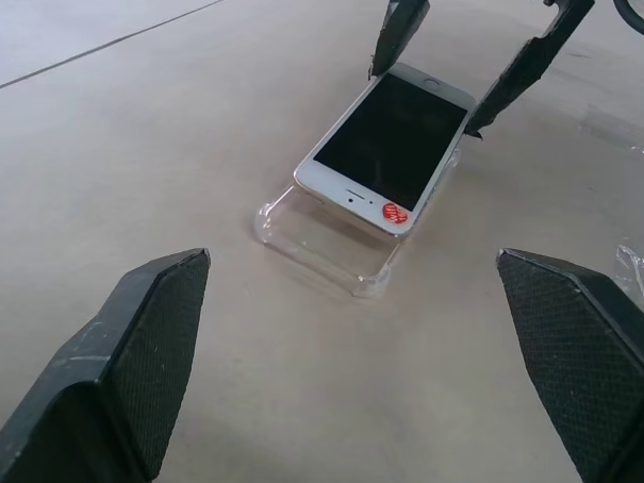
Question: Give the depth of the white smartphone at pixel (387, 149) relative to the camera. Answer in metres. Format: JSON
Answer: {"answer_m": 0.199}

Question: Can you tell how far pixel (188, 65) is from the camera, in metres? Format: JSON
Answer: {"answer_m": 0.239}

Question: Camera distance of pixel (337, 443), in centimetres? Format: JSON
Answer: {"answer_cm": 11.9}

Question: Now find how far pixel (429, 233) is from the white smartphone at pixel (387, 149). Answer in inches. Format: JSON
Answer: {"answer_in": 1.7}

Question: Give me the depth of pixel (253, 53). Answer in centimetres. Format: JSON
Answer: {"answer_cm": 26.5}

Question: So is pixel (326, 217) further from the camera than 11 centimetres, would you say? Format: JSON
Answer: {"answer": true}

